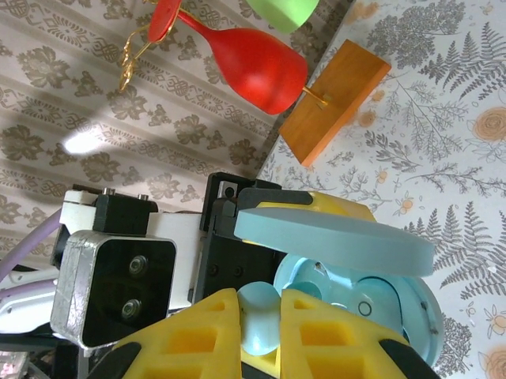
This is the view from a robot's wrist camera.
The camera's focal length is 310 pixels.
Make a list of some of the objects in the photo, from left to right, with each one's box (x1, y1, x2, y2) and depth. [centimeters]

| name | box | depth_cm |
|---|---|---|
| wooden block | [280, 40, 391, 167] | 51.6 |
| gold metal hook | [302, 86, 329, 107] | 55.0 |

